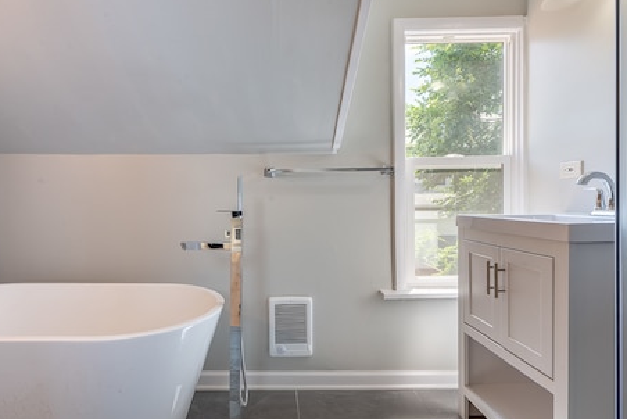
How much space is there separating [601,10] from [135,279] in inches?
98.0

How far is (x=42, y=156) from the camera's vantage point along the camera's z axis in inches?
80.6

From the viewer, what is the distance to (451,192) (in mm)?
2238

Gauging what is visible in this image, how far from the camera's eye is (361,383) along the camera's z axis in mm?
2135

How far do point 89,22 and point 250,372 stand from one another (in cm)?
175

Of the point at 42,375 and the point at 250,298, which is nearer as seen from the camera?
the point at 42,375

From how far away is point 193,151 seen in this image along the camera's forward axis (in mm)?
2070

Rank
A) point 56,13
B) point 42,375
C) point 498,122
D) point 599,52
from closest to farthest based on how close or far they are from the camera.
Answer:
point 42,375, point 56,13, point 599,52, point 498,122

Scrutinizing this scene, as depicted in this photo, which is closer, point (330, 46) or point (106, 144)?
point (330, 46)

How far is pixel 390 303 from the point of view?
217 centimetres

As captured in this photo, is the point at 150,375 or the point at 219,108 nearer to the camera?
the point at 150,375

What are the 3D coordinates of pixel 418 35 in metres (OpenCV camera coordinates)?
(0.55, -0.93, 2.20)

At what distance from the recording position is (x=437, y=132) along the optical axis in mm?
2229

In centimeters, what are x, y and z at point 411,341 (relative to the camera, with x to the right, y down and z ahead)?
(53, 72, 217)

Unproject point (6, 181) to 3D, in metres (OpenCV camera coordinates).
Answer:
(-1.64, -0.15, 2.04)

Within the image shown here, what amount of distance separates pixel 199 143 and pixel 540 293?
5.25 feet

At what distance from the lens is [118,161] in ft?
6.79

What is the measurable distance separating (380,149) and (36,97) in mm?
1640

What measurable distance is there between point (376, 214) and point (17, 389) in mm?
1679

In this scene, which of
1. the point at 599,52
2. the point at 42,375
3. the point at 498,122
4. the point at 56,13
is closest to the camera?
the point at 42,375

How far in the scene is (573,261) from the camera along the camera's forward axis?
1.20 m

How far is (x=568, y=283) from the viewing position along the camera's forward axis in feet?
3.92

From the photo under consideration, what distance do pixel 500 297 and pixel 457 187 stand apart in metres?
0.83
